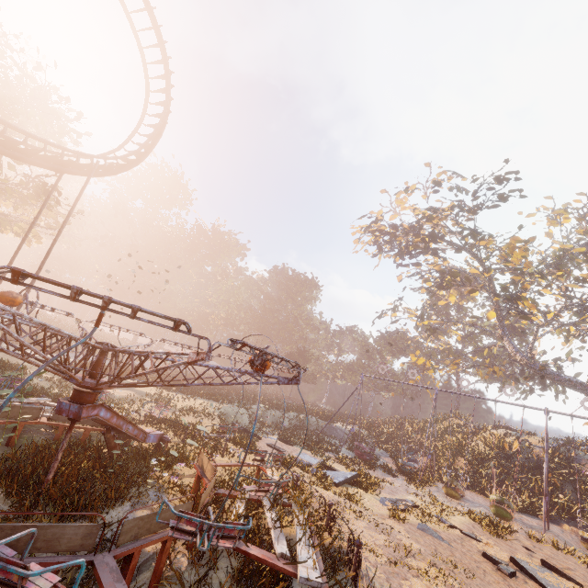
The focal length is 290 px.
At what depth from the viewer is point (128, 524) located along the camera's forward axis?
4543 mm

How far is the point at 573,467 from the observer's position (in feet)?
67.7

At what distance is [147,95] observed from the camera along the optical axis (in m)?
20.1

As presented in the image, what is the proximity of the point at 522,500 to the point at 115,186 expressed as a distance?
3153 inches

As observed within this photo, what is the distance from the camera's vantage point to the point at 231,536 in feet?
13.8

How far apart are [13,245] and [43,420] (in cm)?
8336

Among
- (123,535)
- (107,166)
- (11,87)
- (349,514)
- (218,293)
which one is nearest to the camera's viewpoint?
(123,535)

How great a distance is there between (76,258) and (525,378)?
245ft

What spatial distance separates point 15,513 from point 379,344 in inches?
2358

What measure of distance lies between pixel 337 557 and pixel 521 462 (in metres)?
21.3

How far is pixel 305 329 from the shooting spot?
212ft

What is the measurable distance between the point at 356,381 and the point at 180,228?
2022 inches

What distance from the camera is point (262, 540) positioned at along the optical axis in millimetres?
6820

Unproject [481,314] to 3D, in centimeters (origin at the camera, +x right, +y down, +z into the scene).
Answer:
(3856, 424, 6034)

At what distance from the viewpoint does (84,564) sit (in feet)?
9.42

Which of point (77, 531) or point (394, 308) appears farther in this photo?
point (394, 308)

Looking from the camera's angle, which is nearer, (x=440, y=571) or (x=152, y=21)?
(x=440, y=571)

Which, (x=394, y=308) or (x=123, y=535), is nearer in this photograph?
(x=123, y=535)

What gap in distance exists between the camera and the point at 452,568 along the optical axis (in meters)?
8.09

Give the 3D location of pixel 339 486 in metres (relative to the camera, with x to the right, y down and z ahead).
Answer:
(2.09, 8.86, 13.53)

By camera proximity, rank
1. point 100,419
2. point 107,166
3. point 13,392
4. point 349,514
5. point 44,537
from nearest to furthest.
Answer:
point 13,392 → point 44,537 → point 100,419 → point 349,514 → point 107,166

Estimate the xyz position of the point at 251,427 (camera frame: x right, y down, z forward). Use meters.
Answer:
(-3.12, 9.75, 21.45)

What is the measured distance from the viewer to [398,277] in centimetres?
3528
